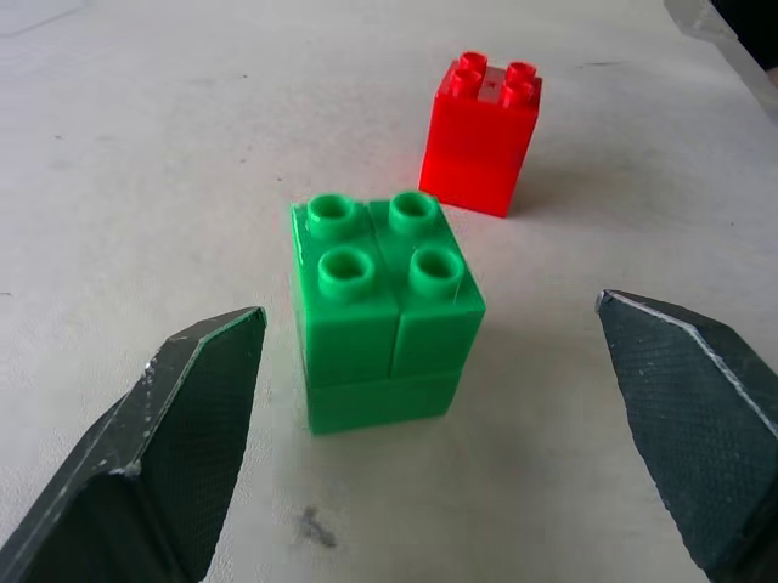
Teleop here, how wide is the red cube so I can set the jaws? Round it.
Roughly 3cm.
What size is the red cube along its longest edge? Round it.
Roughly 5cm.
